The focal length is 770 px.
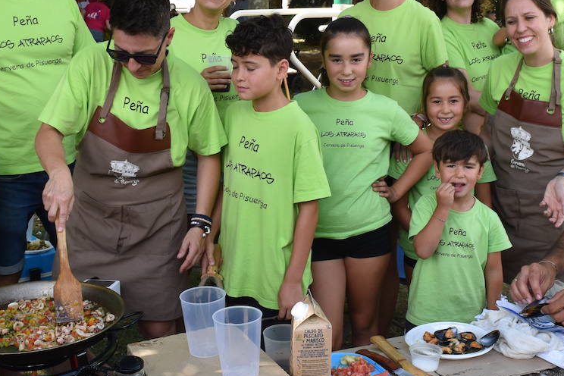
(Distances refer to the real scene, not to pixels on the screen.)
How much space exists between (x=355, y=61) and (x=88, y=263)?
1.44 metres

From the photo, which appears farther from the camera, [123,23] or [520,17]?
[520,17]

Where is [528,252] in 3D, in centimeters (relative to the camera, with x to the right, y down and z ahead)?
(122, 32, 386)

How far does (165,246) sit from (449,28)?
6.65 feet

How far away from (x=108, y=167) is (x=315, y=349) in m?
1.29

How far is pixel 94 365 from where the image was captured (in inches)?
99.9

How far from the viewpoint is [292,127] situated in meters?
3.11

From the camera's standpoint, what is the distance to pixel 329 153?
3406mm

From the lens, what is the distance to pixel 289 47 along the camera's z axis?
3.15 m

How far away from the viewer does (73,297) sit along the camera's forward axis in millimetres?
2764

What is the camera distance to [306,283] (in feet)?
10.8

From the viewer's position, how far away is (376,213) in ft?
11.2

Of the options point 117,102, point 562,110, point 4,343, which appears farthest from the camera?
point 562,110

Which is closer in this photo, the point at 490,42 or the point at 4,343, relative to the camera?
the point at 4,343

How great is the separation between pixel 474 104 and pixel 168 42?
178 cm

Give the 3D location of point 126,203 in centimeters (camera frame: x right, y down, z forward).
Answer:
(-64, 6, 320)

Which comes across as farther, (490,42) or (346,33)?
(490,42)

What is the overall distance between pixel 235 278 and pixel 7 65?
1.44 m

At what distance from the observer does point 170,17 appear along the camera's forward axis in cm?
310

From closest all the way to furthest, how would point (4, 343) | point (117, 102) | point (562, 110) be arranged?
1. point (4, 343)
2. point (117, 102)
3. point (562, 110)

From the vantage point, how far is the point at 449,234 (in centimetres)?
334

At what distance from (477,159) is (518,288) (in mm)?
616

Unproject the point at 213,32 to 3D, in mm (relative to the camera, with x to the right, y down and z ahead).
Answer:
(-345, -780, 3860)
